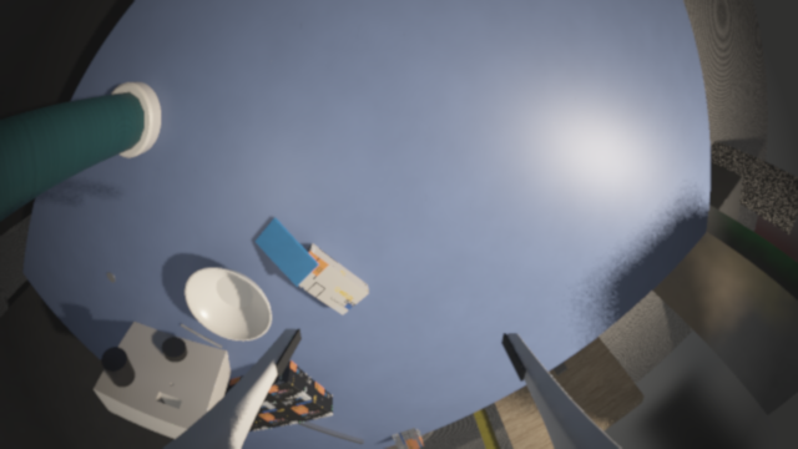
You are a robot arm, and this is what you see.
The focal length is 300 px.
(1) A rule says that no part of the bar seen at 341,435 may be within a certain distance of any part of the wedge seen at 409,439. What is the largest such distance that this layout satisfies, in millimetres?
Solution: 71
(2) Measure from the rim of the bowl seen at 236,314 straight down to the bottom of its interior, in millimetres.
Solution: 33
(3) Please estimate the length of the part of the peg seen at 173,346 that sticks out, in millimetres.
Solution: 14
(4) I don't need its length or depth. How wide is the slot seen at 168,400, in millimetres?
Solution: 16
